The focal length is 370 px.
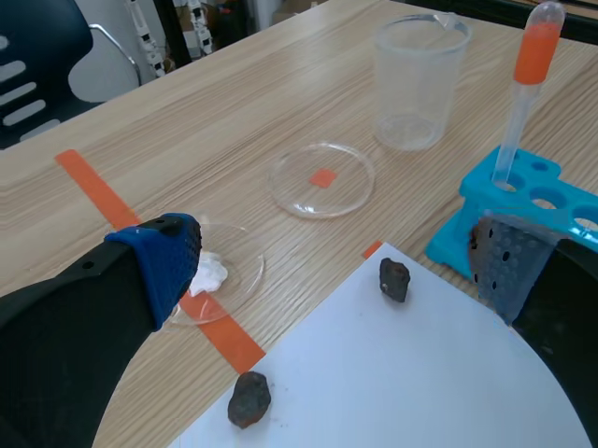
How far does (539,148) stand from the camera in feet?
1.07

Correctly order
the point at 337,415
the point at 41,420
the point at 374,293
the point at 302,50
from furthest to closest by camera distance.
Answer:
the point at 302,50
the point at 374,293
the point at 337,415
the point at 41,420

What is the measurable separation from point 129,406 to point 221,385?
54 mm

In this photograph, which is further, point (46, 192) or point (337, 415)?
point (46, 192)

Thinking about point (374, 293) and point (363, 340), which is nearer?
point (363, 340)

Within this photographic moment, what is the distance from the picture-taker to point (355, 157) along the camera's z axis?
13.29 inches

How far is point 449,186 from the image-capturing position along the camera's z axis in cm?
30.5

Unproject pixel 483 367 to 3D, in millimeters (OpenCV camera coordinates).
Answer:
(103, 78, 207)

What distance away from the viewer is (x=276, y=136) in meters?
0.37

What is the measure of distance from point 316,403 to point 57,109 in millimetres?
1080

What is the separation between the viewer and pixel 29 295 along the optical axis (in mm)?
62

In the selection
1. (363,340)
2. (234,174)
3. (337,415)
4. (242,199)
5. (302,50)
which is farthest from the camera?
(302,50)

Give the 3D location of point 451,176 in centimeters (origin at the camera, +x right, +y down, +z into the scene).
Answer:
(12.7, -4.6, 31.2)

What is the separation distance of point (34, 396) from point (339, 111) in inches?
14.76

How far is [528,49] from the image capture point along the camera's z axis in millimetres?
144

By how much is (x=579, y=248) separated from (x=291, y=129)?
323 millimetres

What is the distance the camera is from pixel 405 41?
316mm

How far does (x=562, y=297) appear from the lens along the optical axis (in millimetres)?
82

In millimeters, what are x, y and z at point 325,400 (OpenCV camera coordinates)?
(13, 94, 203)

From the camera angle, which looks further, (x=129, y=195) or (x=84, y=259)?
(x=129, y=195)

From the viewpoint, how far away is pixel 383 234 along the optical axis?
0.28 meters

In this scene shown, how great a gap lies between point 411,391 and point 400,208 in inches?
5.57
